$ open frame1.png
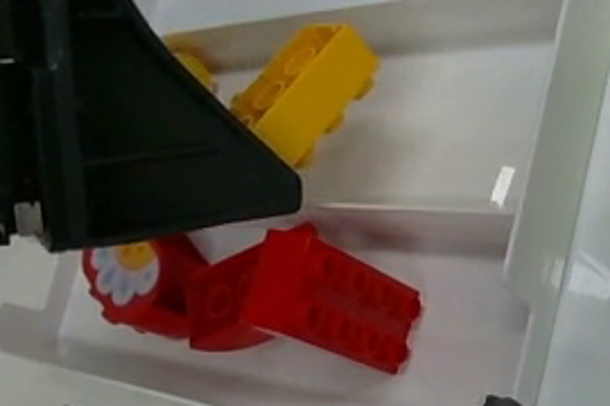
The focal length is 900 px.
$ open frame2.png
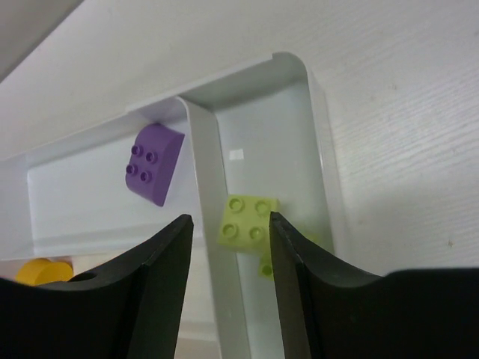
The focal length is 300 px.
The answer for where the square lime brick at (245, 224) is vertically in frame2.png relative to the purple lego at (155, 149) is down.
